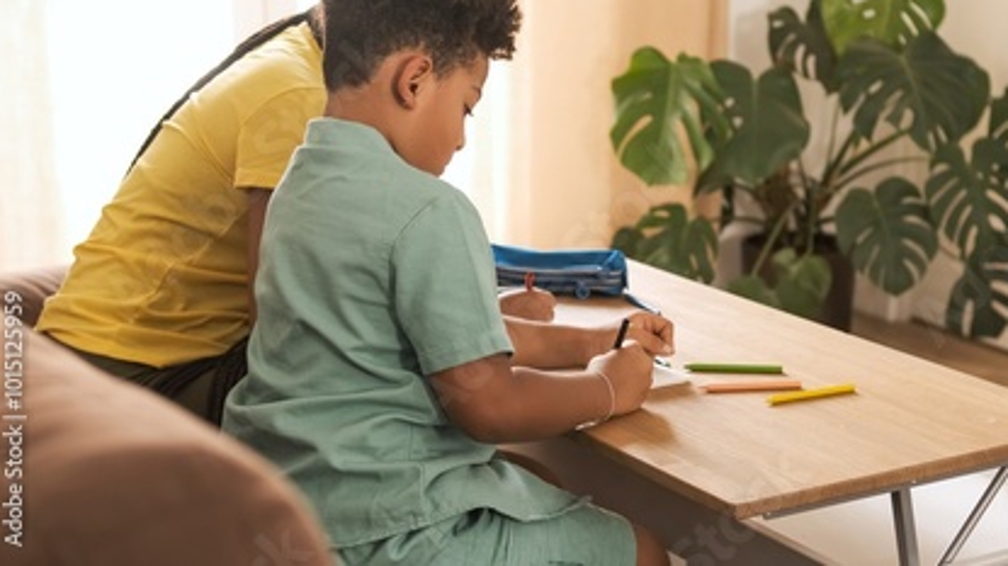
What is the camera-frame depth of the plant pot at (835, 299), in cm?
443.4
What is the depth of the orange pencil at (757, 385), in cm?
195.7
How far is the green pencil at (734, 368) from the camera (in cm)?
203.1
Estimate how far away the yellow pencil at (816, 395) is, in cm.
192.6
